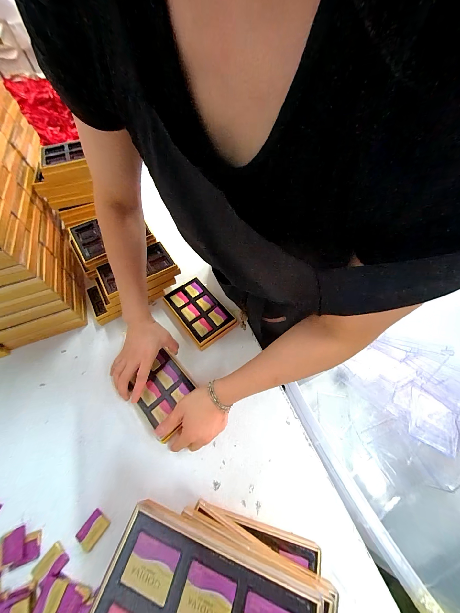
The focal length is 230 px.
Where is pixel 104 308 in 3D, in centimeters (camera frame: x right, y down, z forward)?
(-29.9, 0.4, 54.7)

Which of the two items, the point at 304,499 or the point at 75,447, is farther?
the point at 75,447

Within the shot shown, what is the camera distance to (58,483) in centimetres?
39.2

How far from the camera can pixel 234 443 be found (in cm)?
41.7

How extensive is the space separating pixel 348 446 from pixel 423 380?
0.319m

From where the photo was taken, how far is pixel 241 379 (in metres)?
0.353

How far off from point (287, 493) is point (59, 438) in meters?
0.423

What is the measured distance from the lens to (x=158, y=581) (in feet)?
0.608

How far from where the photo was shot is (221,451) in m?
0.409

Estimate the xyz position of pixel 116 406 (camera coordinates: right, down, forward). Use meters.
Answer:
(-0.226, 0.198, 0.458)

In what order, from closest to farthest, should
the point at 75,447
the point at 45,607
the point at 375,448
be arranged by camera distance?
1. the point at 45,607
2. the point at 75,447
3. the point at 375,448

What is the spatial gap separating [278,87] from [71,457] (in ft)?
1.884

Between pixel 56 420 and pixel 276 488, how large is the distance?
42.9cm

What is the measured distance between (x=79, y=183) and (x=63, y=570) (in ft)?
2.314

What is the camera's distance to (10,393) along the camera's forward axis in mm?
478

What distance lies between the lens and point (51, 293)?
0.463m

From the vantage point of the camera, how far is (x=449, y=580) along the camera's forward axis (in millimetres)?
423

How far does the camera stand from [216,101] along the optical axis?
6.04 inches

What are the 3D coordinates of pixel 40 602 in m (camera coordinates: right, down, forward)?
(-0.256, 0.401, 0.312)

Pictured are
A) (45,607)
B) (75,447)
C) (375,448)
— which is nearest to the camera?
(45,607)

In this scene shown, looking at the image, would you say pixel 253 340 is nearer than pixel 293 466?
No

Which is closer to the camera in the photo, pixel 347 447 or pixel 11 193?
pixel 11 193

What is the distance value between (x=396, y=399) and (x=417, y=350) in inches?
7.57
